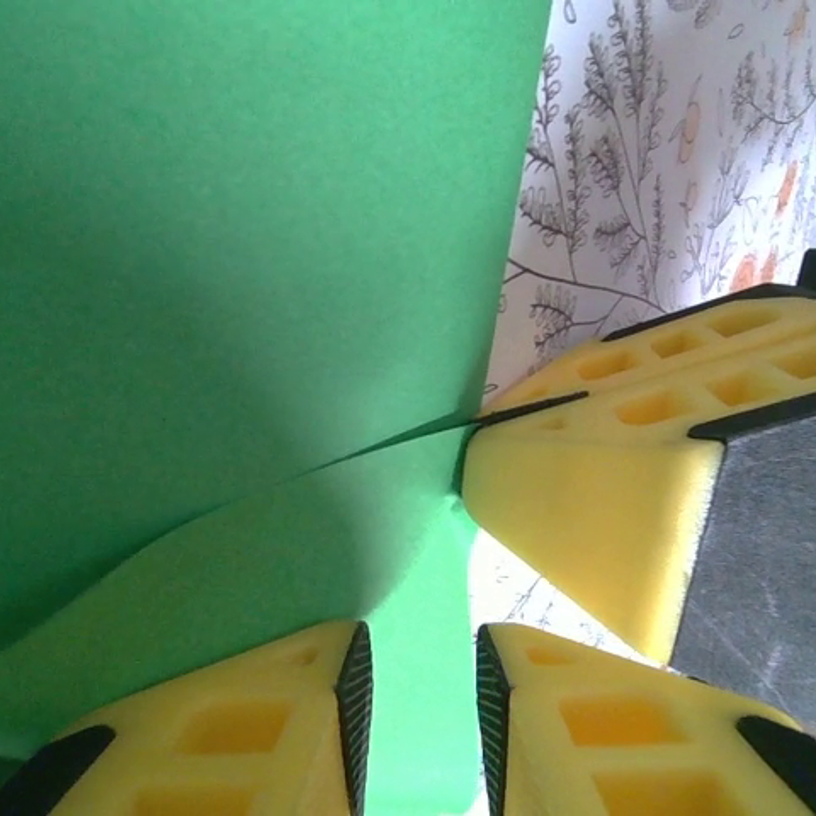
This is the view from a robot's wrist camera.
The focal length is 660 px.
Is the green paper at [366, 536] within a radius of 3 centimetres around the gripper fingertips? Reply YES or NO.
YES
